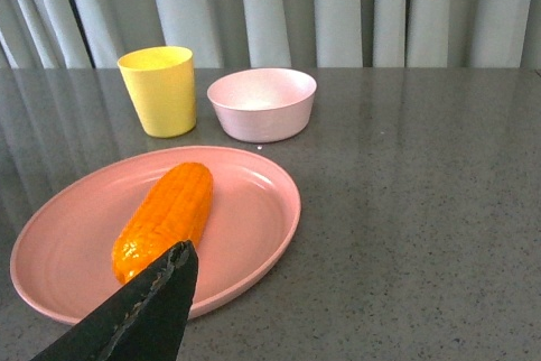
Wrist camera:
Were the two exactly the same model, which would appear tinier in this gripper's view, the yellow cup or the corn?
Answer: the yellow cup
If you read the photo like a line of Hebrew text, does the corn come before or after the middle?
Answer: after
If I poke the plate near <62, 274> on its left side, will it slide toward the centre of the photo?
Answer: yes
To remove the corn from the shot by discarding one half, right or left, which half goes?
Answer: left
